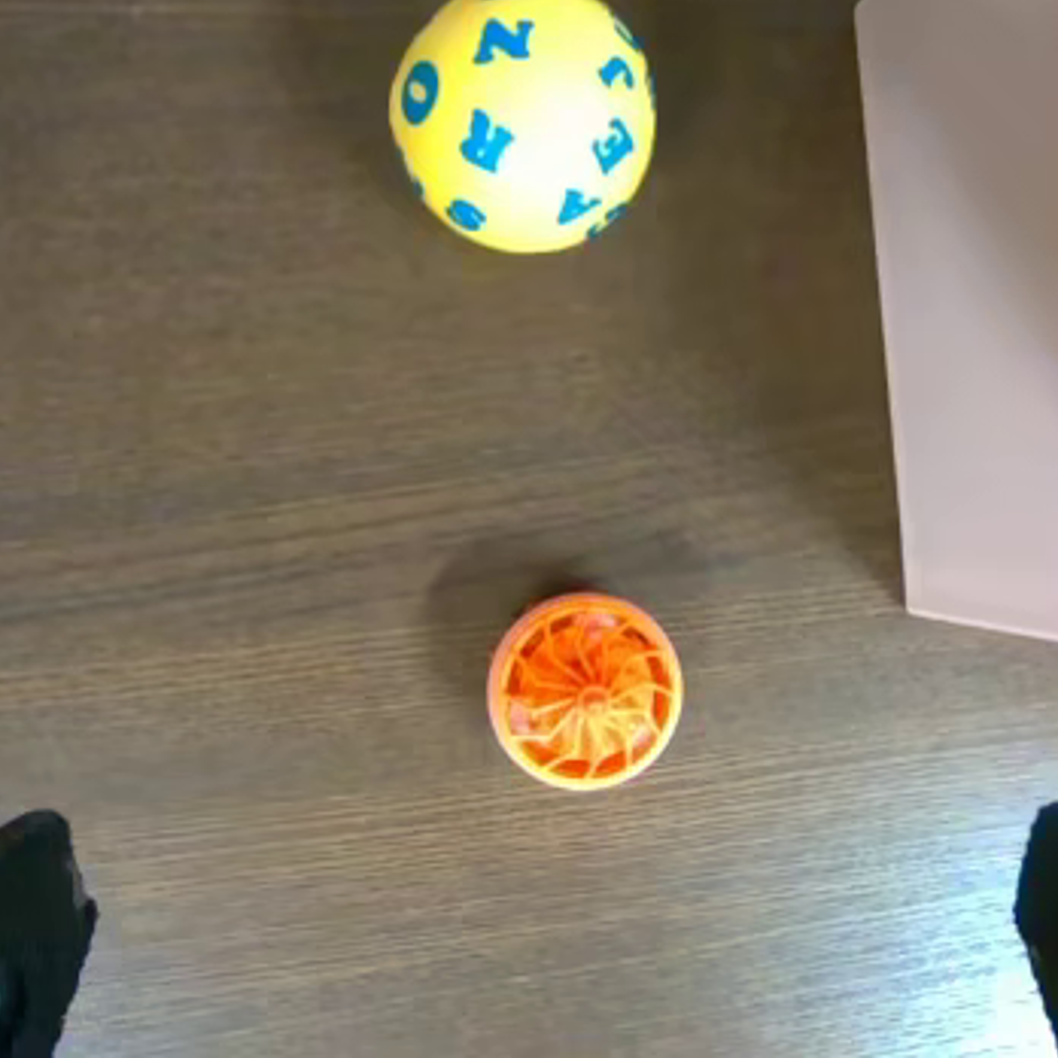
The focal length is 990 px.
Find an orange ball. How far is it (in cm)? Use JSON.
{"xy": [588, 691], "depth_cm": 25.7}
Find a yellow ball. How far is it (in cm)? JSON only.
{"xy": [521, 114], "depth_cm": 22.5}
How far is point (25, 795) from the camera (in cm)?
26.7
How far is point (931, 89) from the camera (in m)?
0.259
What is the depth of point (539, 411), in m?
0.286
